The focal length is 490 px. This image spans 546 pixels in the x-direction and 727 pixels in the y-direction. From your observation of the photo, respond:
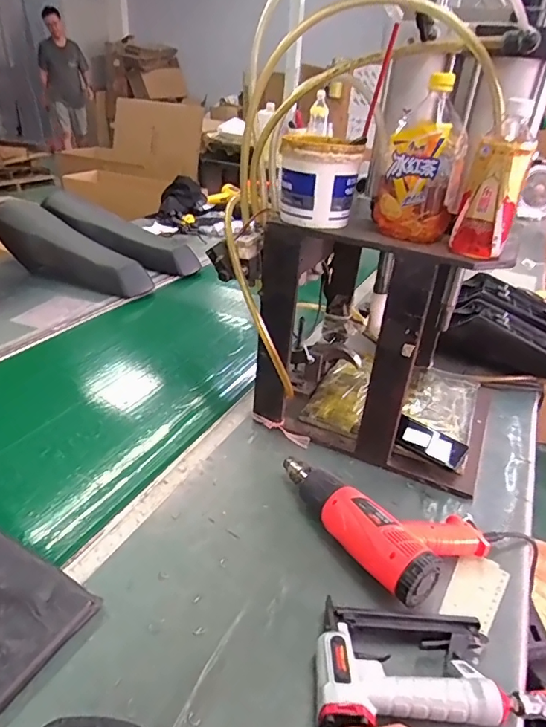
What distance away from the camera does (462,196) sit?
64.9cm

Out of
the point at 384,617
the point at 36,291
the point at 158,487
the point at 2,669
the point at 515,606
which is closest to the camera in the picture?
the point at 2,669

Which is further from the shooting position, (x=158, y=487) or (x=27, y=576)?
(x=158, y=487)

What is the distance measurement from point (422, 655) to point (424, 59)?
75.2 centimetres

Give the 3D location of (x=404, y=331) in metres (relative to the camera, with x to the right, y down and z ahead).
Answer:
(0.188, -0.046, 0.699)

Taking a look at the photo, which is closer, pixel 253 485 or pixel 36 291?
pixel 253 485

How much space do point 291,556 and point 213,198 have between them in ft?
7.221

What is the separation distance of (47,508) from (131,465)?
5.36 inches

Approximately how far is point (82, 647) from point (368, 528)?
1.180 feet

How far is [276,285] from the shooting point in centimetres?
77.6

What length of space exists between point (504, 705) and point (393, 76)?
78.1cm

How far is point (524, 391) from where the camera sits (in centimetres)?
107.4

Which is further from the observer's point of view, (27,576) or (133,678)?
(27,576)

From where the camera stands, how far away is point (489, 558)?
68.7 centimetres

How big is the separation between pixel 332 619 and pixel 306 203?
0.538 m

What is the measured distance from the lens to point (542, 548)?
153.7 centimetres

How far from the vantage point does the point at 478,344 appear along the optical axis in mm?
1140

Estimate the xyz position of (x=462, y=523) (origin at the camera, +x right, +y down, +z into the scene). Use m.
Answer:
(0.268, 0.227, 0.690)

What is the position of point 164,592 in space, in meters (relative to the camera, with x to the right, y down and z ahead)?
(-0.133, 0.282, 0.601)

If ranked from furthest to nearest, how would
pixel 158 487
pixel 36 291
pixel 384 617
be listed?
pixel 36 291, pixel 158 487, pixel 384 617

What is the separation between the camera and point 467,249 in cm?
64.4

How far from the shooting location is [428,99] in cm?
64.1

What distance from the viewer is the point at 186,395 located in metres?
0.992
